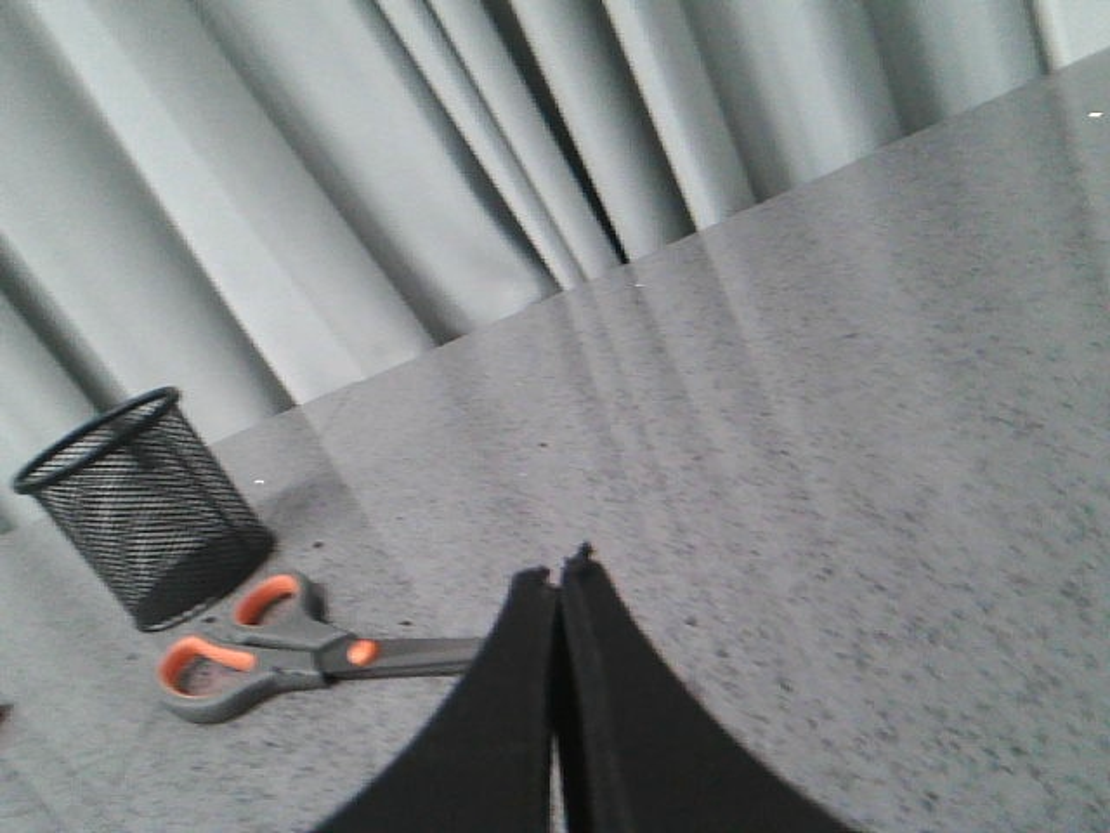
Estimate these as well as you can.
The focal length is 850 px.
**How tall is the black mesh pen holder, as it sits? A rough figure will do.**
95 millimeters

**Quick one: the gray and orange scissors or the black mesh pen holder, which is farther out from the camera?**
the black mesh pen holder

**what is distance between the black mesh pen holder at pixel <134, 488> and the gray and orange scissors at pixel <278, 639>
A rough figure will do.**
123 millimeters

